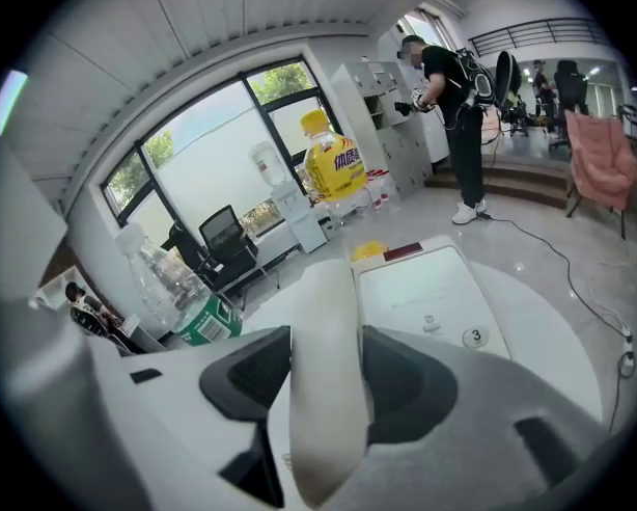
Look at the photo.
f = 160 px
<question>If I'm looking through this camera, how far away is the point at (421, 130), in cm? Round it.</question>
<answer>154 centimetres</answer>
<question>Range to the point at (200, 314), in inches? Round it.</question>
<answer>5 inches</answer>
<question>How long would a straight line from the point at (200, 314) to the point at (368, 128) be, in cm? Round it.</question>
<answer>220 centimetres</answer>
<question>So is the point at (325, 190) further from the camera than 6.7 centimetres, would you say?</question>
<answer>Yes</answer>
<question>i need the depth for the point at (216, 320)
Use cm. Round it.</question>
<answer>15 centimetres</answer>
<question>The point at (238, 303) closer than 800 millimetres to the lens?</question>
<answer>No</answer>
